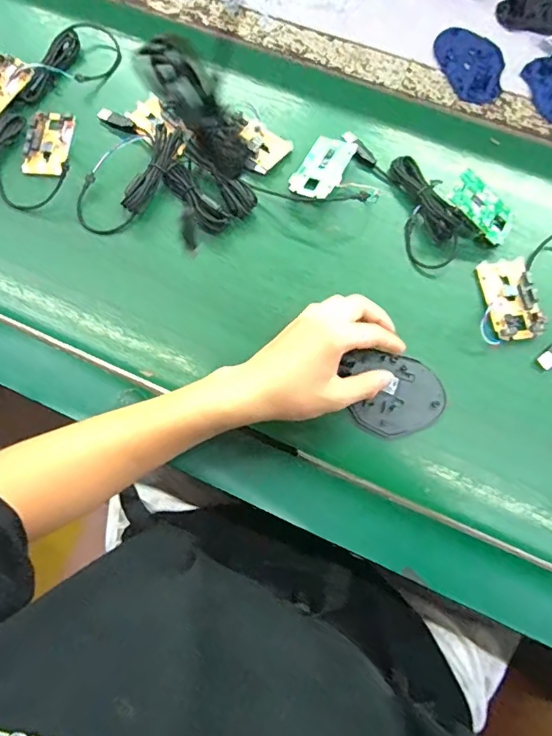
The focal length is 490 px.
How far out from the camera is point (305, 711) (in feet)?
0.999

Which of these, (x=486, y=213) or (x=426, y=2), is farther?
(x=426, y=2)

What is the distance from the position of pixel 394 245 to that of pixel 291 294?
12.0 centimetres

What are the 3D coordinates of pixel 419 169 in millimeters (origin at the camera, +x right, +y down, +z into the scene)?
(149, -208, 503)

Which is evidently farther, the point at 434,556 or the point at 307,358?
the point at 434,556

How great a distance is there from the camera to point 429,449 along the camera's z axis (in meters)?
0.446

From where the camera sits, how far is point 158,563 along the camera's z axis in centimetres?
39.1

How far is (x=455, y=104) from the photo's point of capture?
1.771 ft

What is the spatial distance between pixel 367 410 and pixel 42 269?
0.352m

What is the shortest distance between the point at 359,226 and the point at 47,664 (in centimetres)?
43.4

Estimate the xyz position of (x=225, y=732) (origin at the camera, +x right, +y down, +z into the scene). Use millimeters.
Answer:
(-26, 180, 259)

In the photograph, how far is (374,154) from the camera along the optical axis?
51.7 centimetres

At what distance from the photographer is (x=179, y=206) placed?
1.600 ft

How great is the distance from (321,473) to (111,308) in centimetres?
25.2

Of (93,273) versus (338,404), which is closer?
(338,404)

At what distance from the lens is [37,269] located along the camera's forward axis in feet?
1.600

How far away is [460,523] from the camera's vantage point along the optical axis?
0.434 meters

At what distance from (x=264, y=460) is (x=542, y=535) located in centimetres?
23.9

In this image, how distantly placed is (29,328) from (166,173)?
0.209m

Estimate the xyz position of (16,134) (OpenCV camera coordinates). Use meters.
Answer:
(-0.288, -0.259, 0.514)

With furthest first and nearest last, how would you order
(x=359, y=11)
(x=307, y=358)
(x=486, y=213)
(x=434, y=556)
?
(x=359, y=11) > (x=486, y=213) > (x=434, y=556) > (x=307, y=358)

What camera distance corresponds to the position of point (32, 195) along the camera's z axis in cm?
50.9

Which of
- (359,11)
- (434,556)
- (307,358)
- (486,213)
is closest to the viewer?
(307,358)
